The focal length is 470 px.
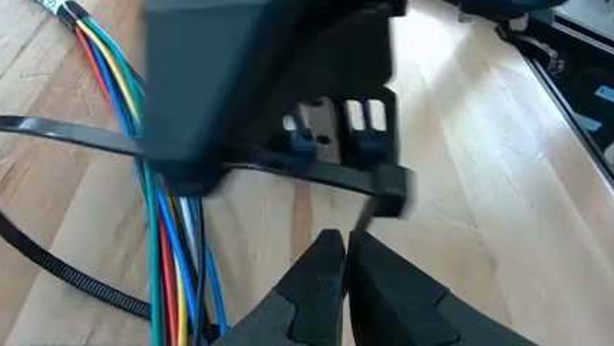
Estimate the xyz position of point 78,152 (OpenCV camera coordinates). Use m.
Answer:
(-0.083, -0.007, 0.167)

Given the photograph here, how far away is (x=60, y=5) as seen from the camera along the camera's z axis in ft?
0.72

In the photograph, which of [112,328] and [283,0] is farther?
[112,328]

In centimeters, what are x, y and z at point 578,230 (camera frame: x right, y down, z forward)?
(15.4, 3.3, 26.5)

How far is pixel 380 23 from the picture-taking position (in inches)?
5.29

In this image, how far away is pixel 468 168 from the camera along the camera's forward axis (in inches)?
10.42

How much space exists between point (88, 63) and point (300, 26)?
5.19 inches

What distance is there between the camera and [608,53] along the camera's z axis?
516mm

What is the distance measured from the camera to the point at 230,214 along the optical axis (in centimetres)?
17.5

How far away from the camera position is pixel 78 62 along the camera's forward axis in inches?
7.88

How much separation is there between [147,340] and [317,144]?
0.305 ft

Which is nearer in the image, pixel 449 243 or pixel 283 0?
pixel 283 0

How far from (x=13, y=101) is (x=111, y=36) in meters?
0.06

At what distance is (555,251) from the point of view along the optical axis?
0.24m

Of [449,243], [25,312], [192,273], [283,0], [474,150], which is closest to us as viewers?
[283,0]

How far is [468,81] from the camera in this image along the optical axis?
0.35 m

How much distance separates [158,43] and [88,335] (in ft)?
0.27

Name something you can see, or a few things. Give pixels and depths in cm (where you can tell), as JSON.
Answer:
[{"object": "ziptie", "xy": [20, 233], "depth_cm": 13.8}, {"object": "cables", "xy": [154, 183]}]
